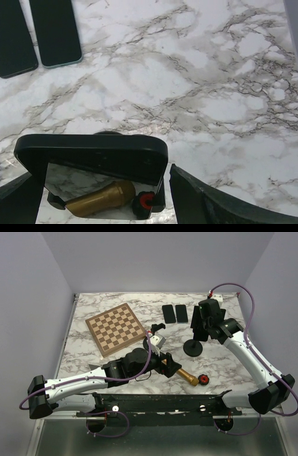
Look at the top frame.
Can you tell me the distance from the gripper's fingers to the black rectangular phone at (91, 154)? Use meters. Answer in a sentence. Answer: Measured from the fingertips, the black rectangular phone at (91, 154) is 0.043 m away.
